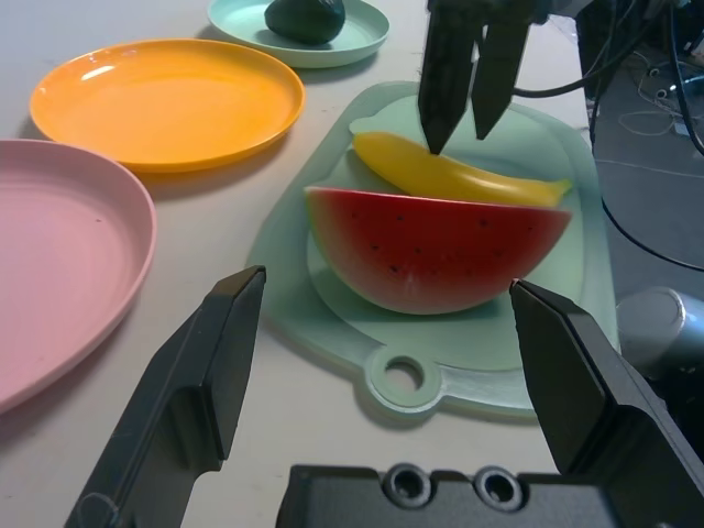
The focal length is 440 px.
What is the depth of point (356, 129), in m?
0.352
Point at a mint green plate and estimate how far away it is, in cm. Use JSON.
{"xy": [238, 19], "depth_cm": 47.4}
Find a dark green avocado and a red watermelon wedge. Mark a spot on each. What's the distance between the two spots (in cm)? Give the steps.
Dark green avocado: pixel (311, 22), depth ≈ 43.5 cm
Red watermelon wedge: pixel (416, 255), depth ≈ 19.9 cm
Offset across the image ≈ 25.2 cm
Depth offset = 43.5 - 19.9 = 23.6 cm
Straight-line distance = √(offset across the image² + depth offset²) = √(25.2² + 23.6²) = 34.5 cm
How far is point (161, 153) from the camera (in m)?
0.303
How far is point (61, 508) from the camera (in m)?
0.153
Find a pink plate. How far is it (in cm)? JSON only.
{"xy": [77, 213], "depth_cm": 25.0}
